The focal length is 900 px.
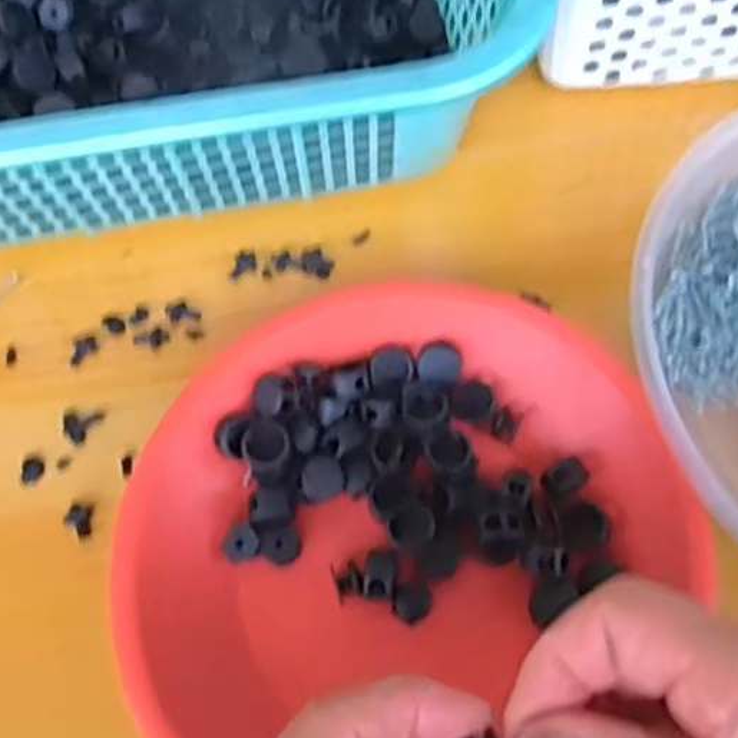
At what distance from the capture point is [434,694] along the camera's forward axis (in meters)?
0.225

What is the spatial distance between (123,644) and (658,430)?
0.189 meters

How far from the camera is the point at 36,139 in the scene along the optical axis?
297mm

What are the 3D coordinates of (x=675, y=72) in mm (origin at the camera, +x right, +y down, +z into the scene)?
(143, -138, 398)

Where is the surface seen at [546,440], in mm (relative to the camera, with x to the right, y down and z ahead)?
(69, 27, 344)

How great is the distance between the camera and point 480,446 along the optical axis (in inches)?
13.51

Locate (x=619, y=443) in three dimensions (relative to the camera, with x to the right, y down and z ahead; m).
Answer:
(0.092, 0.026, 0.326)

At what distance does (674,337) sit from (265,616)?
182 mm

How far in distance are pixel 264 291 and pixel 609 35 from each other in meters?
0.185

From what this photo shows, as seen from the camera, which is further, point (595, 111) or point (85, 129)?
point (595, 111)

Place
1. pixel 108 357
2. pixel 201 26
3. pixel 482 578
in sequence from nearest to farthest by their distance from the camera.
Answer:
pixel 482 578, pixel 108 357, pixel 201 26

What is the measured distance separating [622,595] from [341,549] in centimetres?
13.9

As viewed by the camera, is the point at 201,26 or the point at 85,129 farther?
the point at 201,26

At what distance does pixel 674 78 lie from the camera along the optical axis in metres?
0.401

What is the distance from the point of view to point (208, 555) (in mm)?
326

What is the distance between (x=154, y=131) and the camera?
290mm

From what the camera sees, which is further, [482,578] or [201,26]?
[201,26]

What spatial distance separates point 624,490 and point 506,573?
52mm

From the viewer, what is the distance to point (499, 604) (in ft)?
1.046

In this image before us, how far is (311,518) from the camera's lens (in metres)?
0.340

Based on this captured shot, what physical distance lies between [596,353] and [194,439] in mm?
152

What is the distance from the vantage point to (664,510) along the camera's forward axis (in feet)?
1.020

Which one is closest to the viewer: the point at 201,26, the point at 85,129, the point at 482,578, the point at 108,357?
the point at 85,129
